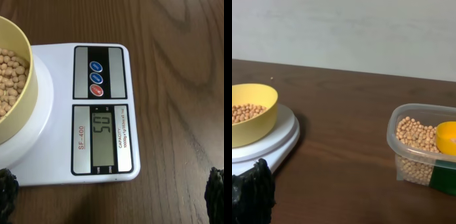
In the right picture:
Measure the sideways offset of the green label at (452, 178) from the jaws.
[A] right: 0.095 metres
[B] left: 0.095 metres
A
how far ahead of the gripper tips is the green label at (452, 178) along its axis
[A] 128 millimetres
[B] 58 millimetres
A
